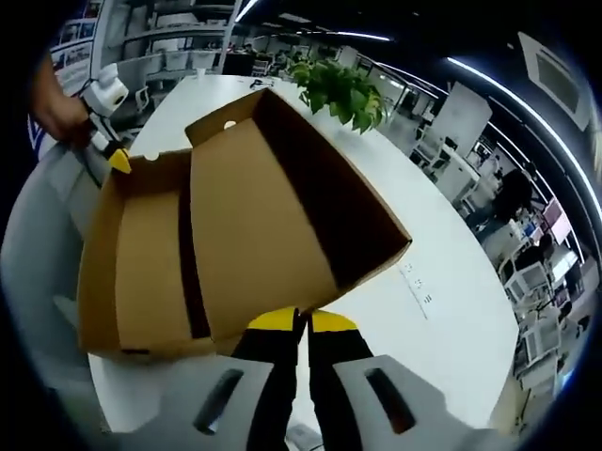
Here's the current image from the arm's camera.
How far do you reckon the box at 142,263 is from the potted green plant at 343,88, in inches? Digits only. 27.2
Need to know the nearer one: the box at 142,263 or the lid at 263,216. lid
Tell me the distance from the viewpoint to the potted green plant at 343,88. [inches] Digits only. 20.7
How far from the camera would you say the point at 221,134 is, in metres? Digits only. 0.279
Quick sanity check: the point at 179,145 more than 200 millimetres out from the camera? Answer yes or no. yes
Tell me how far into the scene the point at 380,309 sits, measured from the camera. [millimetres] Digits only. 293
